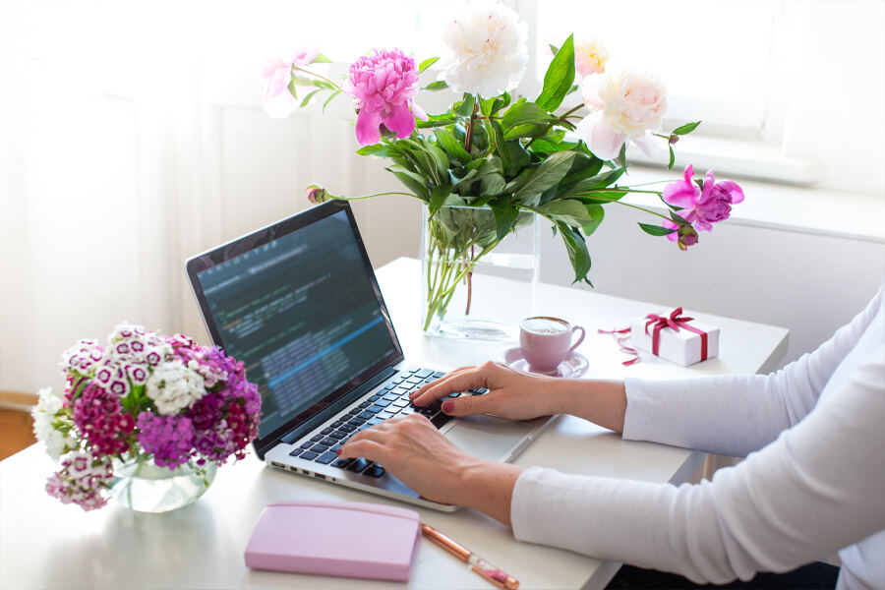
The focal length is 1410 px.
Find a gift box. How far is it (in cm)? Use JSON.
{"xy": [675, 337], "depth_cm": 168.5}
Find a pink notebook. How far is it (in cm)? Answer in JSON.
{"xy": [334, 539], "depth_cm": 126.7}
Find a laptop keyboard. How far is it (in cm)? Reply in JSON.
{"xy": [374, 416], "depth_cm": 149.2}
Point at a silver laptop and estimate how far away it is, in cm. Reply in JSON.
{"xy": [324, 351], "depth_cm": 152.7}
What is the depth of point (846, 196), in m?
2.174
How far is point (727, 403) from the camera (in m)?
1.500
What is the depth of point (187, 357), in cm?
130.4
